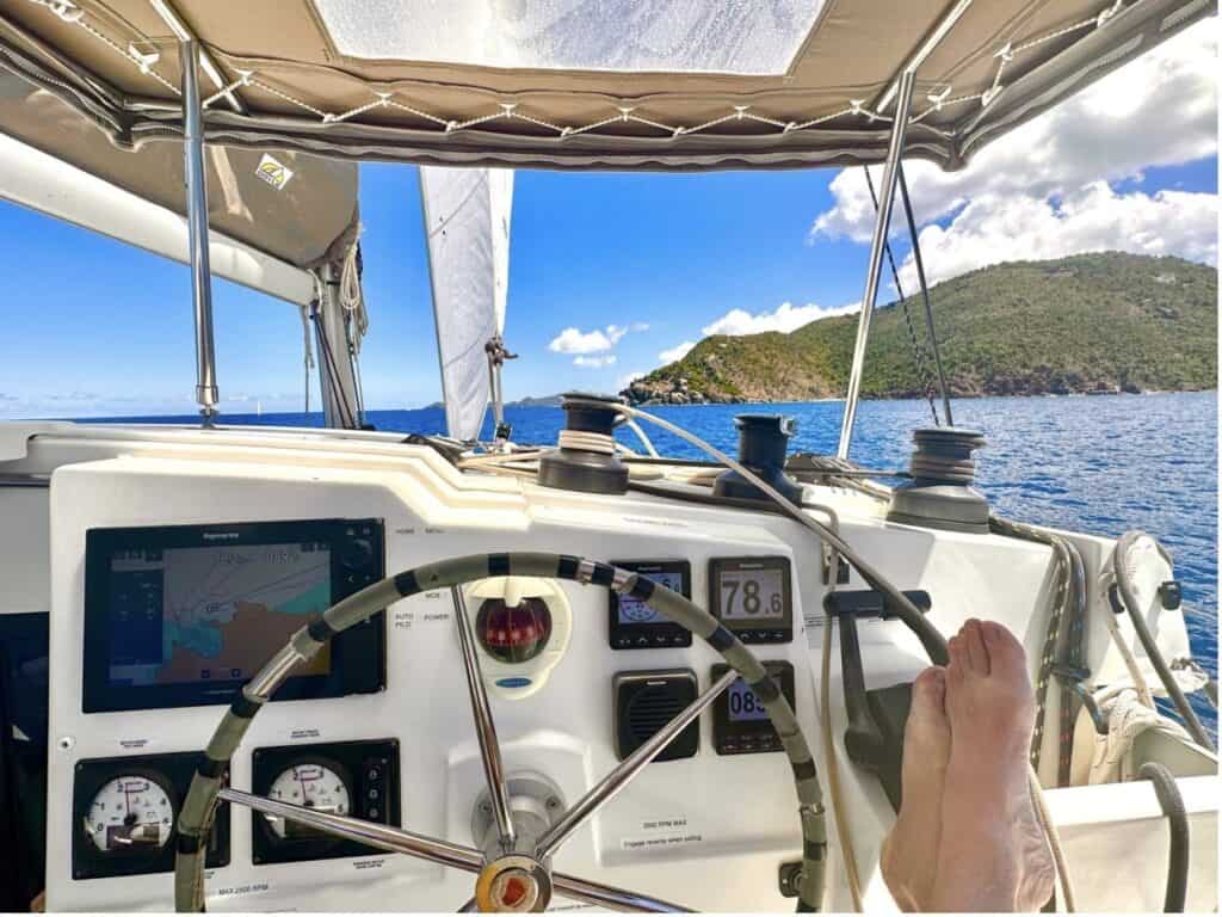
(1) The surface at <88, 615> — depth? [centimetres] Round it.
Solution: 88
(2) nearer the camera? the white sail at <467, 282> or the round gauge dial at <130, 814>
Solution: round gauge dial
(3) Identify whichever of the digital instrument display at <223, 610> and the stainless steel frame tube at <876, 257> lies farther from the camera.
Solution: stainless steel frame tube
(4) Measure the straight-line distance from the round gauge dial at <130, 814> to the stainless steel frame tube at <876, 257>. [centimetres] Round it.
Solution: 150
